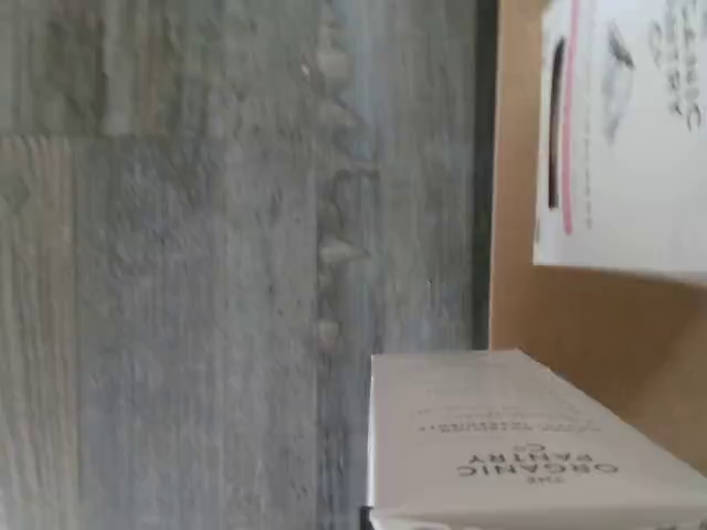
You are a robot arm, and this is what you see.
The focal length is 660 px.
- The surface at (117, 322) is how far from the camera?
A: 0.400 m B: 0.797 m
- A
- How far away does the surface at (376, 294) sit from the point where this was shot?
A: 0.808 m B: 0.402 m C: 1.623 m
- B
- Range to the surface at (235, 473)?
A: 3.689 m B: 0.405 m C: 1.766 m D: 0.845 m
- B
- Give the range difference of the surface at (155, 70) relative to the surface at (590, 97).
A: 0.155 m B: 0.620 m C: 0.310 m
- A
